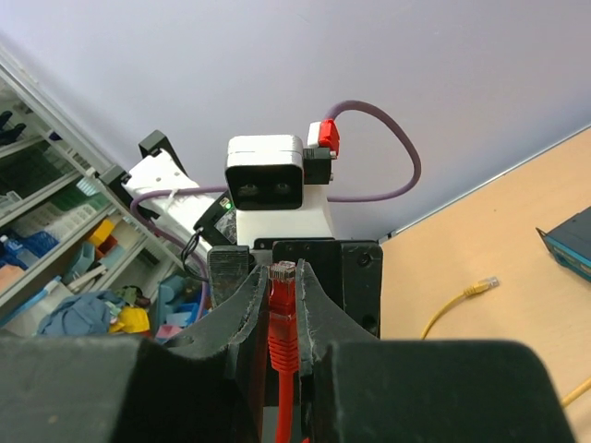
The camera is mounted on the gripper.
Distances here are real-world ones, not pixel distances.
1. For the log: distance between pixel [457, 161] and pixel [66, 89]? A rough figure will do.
It comes to 74 centimeters.
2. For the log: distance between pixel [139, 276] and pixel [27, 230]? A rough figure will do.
It comes to 70 centimeters.
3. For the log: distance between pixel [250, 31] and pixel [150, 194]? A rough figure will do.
It comes to 34 centimeters.
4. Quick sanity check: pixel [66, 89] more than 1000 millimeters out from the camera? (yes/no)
no
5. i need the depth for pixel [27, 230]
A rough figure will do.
198 centimeters, roughly.
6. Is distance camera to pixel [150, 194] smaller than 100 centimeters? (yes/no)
yes
